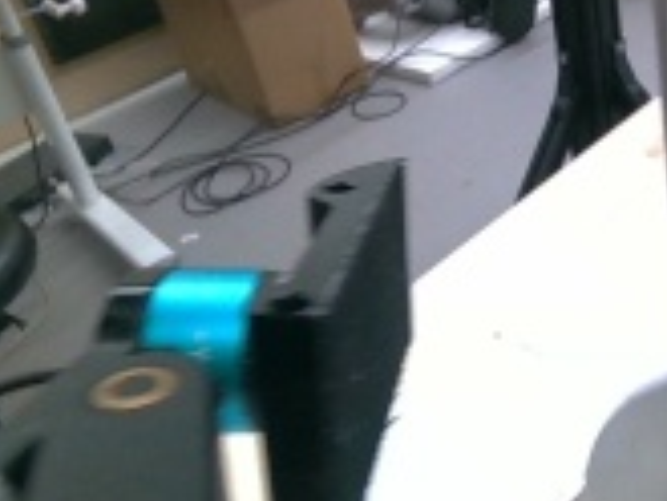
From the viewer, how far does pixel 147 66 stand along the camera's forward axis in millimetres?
2595

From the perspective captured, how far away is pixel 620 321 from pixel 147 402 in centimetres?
37.3

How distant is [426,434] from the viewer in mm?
387

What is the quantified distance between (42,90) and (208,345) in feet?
5.953

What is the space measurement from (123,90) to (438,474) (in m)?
2.364

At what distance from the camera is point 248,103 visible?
2.270 metres

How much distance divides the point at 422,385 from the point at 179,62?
2351mm

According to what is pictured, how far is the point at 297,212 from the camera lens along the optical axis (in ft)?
6.045

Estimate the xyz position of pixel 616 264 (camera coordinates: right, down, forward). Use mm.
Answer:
(149, 8, 446)

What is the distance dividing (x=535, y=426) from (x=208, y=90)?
7.156 ft

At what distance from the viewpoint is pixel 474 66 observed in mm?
2226

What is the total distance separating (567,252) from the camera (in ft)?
1.529

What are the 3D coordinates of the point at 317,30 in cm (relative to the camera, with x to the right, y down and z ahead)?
(-3.3, -53.3, 214.1)

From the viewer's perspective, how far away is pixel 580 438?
0.360 m

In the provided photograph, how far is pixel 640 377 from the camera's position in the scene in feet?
1.236

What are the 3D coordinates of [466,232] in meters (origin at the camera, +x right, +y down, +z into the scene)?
(0.251, -0.034, 1.628)

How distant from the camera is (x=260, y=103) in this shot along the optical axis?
220.4cm
